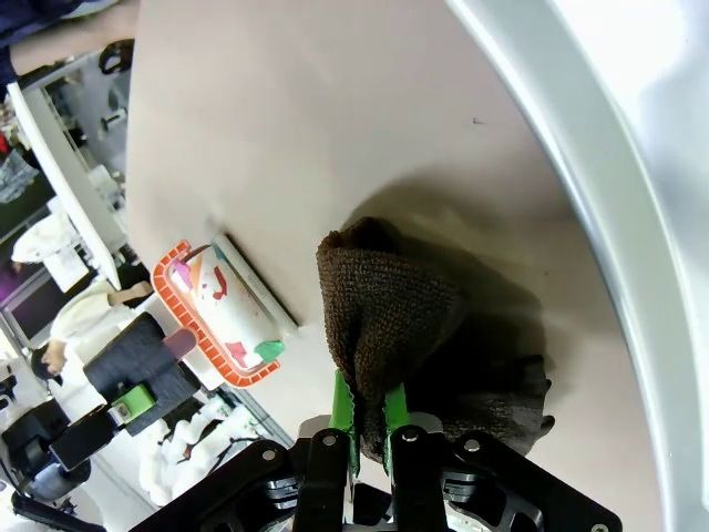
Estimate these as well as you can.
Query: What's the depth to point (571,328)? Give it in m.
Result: Point (571,328) sits about 0.152 m away.
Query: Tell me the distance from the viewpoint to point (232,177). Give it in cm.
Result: The camera is 26.9 cm from point (232,177).
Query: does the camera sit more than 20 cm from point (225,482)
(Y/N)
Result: N
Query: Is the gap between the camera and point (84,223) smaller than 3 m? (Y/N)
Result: Y
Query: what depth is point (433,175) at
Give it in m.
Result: Point (433,175) sits about 0.156 m away.
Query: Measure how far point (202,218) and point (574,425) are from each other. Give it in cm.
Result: Straight line: 33.8 cm.
